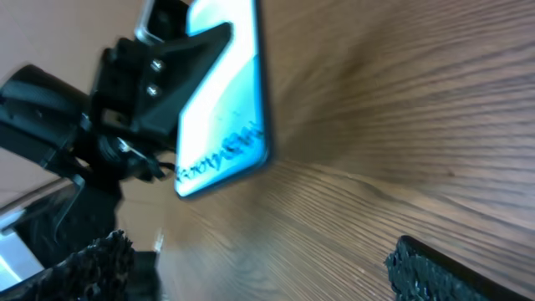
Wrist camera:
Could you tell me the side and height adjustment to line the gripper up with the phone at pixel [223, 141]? Left: 0.8 in, up: 0.8 in.
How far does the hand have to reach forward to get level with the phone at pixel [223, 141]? 1.9 in.
